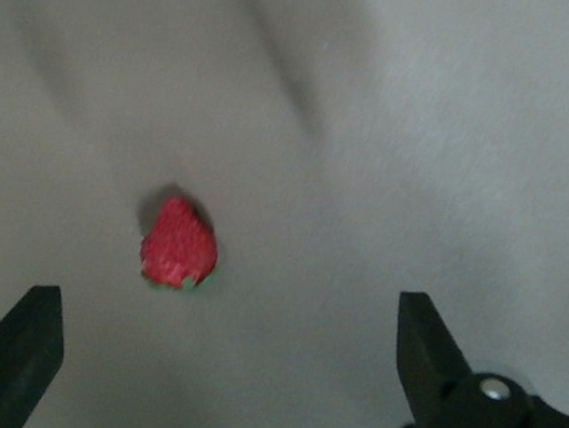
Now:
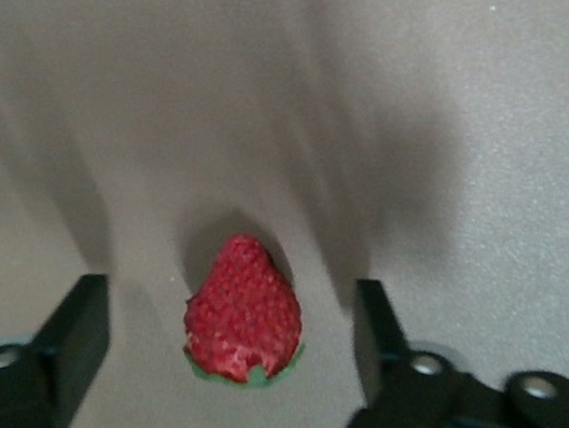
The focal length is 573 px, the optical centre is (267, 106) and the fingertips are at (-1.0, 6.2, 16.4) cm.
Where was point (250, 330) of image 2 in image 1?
[182, 256]
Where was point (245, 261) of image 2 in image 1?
[178, 214]
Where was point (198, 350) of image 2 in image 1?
[149, 270]
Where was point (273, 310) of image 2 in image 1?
[197, 243]
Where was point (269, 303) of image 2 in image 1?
[194, 238]
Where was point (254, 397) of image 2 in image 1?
[188, 299]
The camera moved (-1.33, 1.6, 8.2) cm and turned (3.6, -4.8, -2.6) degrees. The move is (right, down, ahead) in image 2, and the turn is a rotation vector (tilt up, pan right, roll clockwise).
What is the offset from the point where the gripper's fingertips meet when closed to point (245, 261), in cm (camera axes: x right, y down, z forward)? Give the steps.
Same point in image 1: (178, 214)
Lens distortion: small
With the camera's turn undone = (178, 214) rotated by (-3.6, 4.8, 2.6) degrees = (220, 247)
Shift in x = 220 − 245 = -25 px
Pixels from centre = 220 − 267 = -47 px
Depth = (focal length × move right − pixels from centre × move ahead) ÷ shift = (573 × (-1.33) − (-47) × 8.2) ÷ (-25) = (-762.09 − (-385.4)) ÷ (-25) = -376.69 ÷ (-25) = 15.1 cm
Right of the camera = (x − centre x) × depth ÷ focal length = (245 − 267) × 15.1 ÷ 573 = -0.6 cm
Down from the camera = (y − centre y) × depth ÷ focal length = (261 − 106) × 15.1 ÷ 573 = 4.1 cm
From the fingertips = (right, down, depth) − fingertips = (-0.6, 4.1, 15.1) − (-1.0, 6.2, 16.4) = (0.4, -2.1, -1.3) cm
Between the fingers? no
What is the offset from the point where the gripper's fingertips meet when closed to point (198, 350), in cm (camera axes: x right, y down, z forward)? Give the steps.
Same point in image 1: (149, 270)
Lens distortion: small
With the camera's turn undone = (149, 270) rotated by (-3.6, 4.8, 2.6) degrees = (188, 303)
Shift in y = 303 − 350 = -47 px
Pixels from centre = 303 − 106 = 197 px
Depth = (focal length × move down − pixels from centre × move ahead) ÷ shift = (573 × 1.6 − 197 × 8.2) ÷ (-47) = (916.8 − 1615.4) ÷ (-47) = -698.6 ÷ (-47) = 14.9 cm
Right of the camera = (x − centre x) × depth ÷ focal length = (198 − 267) × 14.9 ÷ 573 = -1.8 cm
Down from the camera = (y − centre y) × depth ÷ focal length = (350 − 106) × 14.9 ÷ 573 = 6.3 cm
From the fingertips = (right, down, depth) − fingertips = (-1.8, 6.3, 14.9) − (-1.0, 6.2, 16.4) = (-0.8, 0.1, -1.5) cm
Between the fingers? yes
